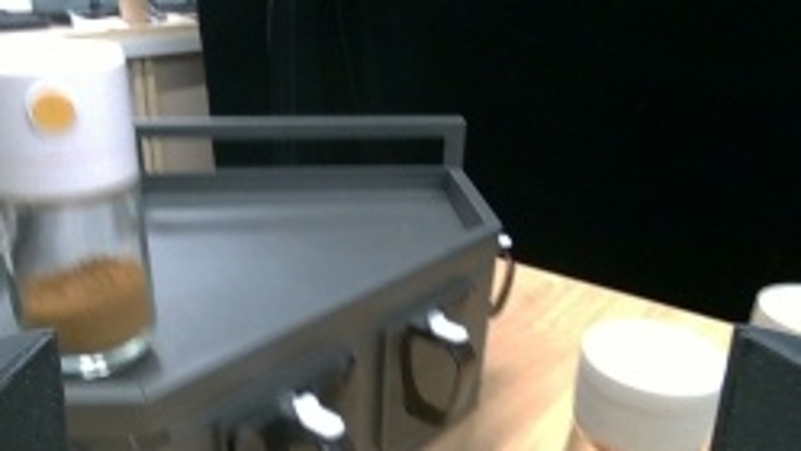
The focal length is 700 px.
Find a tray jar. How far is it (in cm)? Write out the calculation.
Position in the image: (65, 201)
Edge pixels: (40, 46), (85, 368)
Apparent size = sqrt((85 - 40)^2 + (368 - 46)^2) = 325 px
Real size ≈ 12.9 cm
Distance = focal length * real size / apparent size = 700 * 12.9 / 325 = 27.8 cm
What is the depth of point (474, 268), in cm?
40.1
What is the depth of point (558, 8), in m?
1.14
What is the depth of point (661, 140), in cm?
106.6
